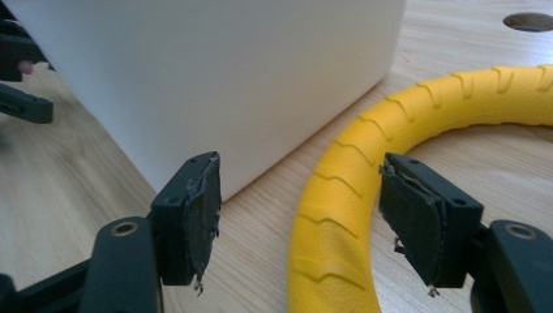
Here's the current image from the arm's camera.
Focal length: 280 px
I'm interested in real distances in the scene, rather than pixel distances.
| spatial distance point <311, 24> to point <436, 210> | 14 centimeters. |
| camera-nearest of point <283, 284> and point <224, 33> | Point <224, 33>. |
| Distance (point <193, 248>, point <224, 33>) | 10 centimeters. |
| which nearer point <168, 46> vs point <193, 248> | Point <193, 248>. |
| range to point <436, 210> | 7 centimeters. |
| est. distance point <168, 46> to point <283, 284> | 14 centimeters. |
